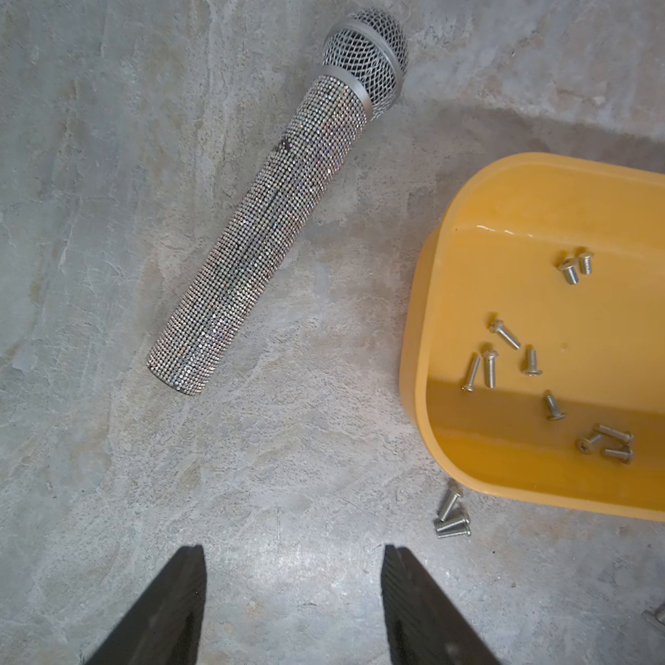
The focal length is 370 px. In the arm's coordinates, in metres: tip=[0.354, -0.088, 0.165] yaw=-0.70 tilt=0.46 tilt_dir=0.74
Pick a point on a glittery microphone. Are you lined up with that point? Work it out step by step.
Glittery microphone: at (279, 213)
Going straight down, the gripper lands at: (284, 422)
Gap right in the image ≈ -0.004 m
Gap up in the image ≈ 0.118 m
Image right, in the arm's axes = (cos(yaw), sin(yaw)) = (cos(-0.70), sin(-0.70)) = (0.765, -0.644)
Image up, in the arm's axes = (-sin(yaw), cos(yaw)) = (0.644, 0.765)
Move = gap right × image right + gap up × image up = -0.004 × (0.765, -0.644) + 0.118 × (0.644, 0.765) = (0.073, 0.093) m
New position = tip + move = (0.354, -0.088) + (0.073, 0.093) = (0.427, 0.005) m
Length of the move = √(0.073² + 0.093²) = 0.118 m
Lined up (within 0.02 m)? 0.118 ≥ 0.02, so no
